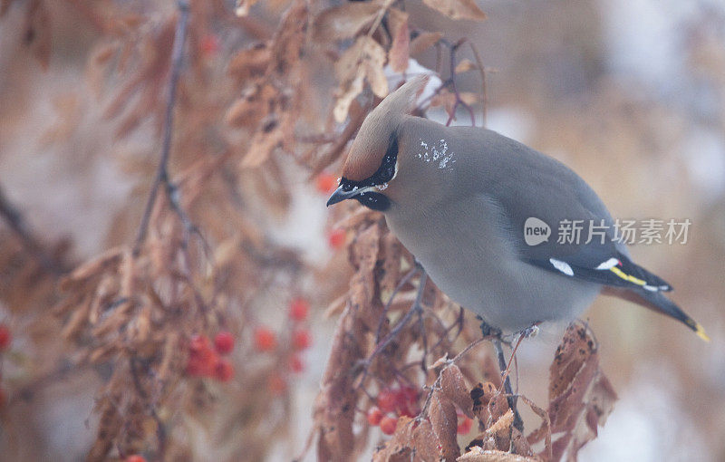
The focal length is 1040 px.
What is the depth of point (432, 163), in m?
0.410
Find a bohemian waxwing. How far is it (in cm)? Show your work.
Position in the image: (493, 220)
Endpoints: (357, 139), (705, 337)
Span in pixels = √((705 - 357)² + (337 - 139)²) = 400 px
Physical span ≈ 16.3 cm
Depth = focal length · physical span / span in pixels = 1040 · 16.3 / 400 = 42.4 cm
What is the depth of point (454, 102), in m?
0.445
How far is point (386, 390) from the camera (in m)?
0.459
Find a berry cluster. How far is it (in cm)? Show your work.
Position in the image: (403, 408)
Endpoints: (370, 408), (472, 419)
Span in pixels = √((472 - 370)² + (419 - 408)²) = 103 px
Physical span ≈ 4.5 cm
Depth = focal length · physical span / span in pixels = 1040 · 4.5 / 103 = 45.4 cm
